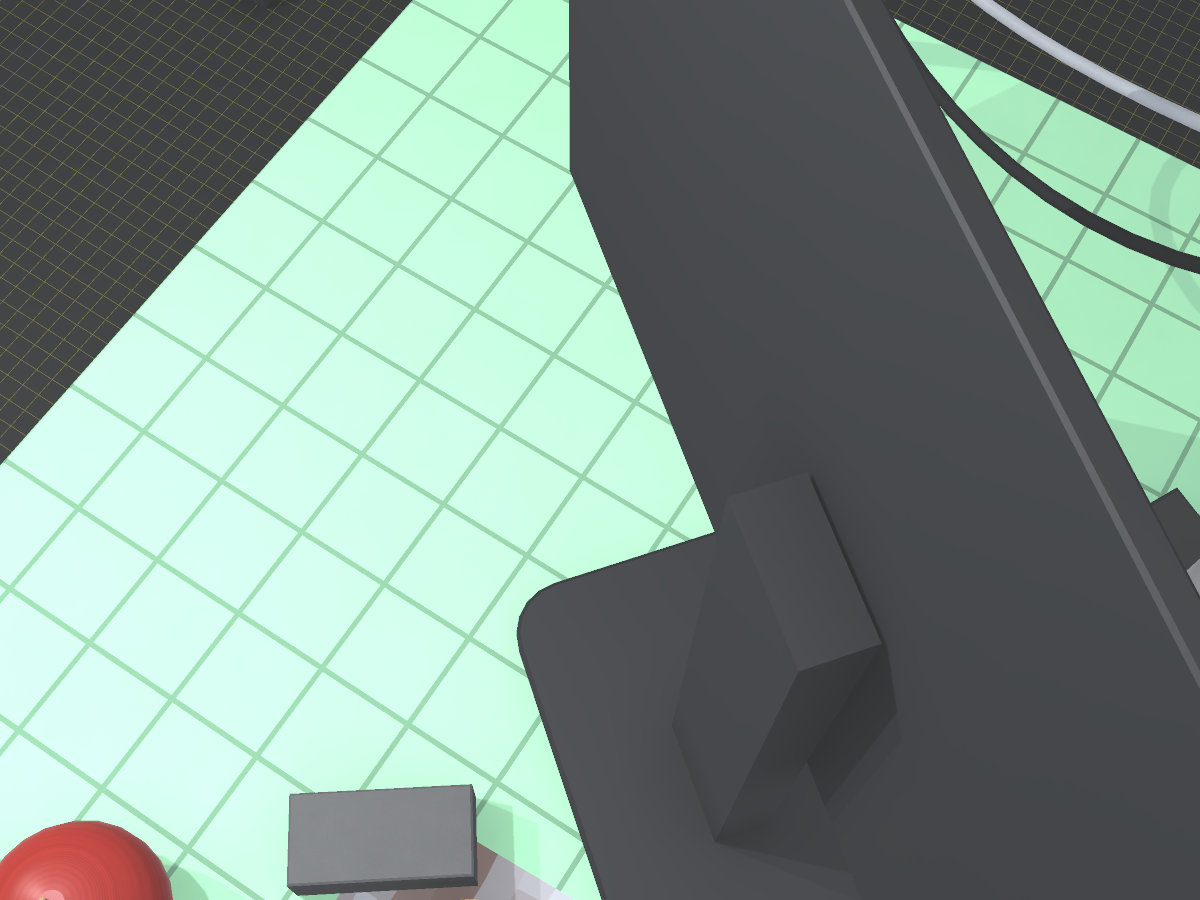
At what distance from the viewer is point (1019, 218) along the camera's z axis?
0.811 m

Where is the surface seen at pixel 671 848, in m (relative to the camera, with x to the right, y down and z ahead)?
(0.031, 0.175, 0.661)

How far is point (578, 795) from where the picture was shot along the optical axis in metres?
0.670

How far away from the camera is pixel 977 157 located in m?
0.827

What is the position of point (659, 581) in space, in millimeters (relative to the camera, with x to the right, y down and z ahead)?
(28, 62, 712)

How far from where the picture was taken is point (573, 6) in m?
0.564

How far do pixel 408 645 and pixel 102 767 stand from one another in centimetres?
14.7

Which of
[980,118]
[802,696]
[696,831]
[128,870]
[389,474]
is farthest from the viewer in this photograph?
[980,118]

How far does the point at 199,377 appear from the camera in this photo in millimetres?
763

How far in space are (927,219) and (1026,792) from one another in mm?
137

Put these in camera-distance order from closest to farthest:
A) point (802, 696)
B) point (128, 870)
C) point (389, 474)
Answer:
point (802, 696), point (128, 870), point (389, 474)

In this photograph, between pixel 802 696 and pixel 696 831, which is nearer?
pixel 802 696

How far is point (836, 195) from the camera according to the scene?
0.354m

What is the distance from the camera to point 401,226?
0.802m

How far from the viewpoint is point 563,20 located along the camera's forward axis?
861 millimetres

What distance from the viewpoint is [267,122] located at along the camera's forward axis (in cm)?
170.2

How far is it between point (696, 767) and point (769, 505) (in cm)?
24.4

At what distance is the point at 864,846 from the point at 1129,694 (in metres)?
0.249

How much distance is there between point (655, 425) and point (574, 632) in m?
0.119

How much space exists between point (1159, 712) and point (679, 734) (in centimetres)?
40.9

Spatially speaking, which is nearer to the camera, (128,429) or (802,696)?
(802,696)

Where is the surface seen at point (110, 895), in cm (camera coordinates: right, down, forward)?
(-19.3, 17.6, 59.6)
